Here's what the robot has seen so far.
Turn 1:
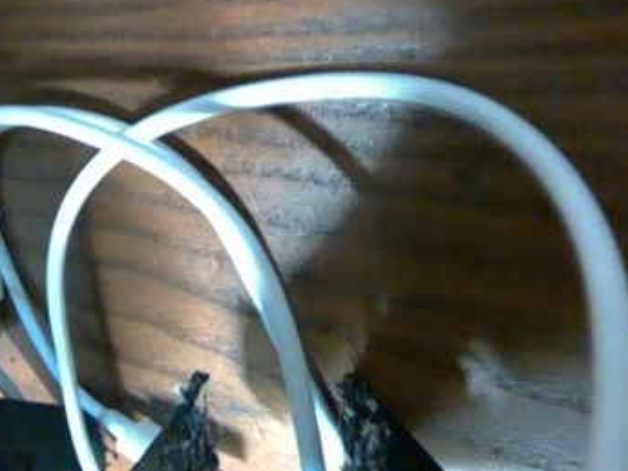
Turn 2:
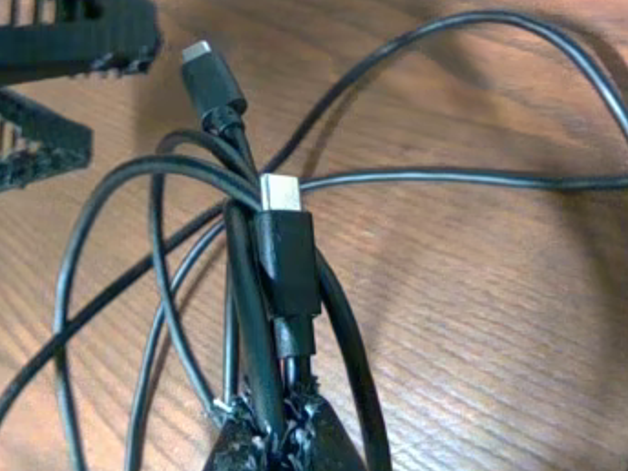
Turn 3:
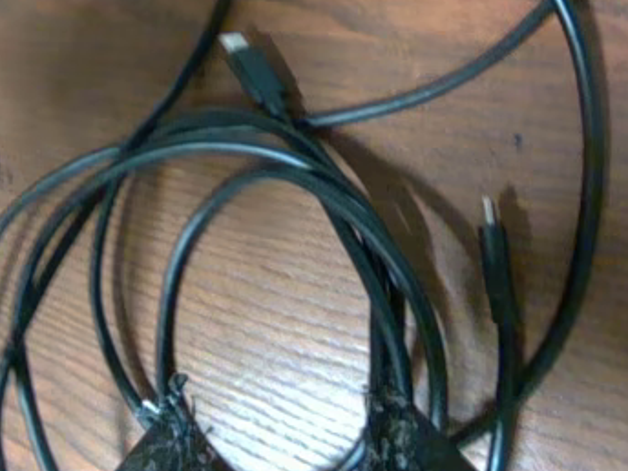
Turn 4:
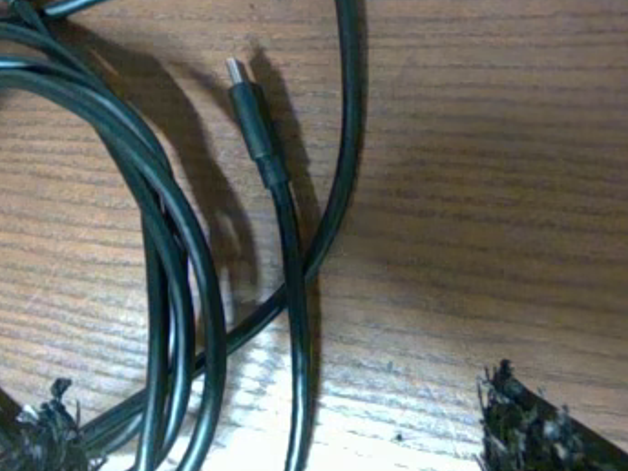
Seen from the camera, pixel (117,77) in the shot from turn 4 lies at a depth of 6.0 inches.
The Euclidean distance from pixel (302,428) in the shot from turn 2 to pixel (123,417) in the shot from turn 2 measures 7.2 inches.
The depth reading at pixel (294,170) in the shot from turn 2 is 9.4 inches.
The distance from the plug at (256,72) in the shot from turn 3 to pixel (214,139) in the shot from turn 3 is 1.0 inches.
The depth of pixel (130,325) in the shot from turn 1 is 4.4 inches.
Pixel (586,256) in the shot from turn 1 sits 2.8 inches from the camera.
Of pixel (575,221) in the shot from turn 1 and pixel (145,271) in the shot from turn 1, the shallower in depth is pixel (575,221) in the shot from turn 1.
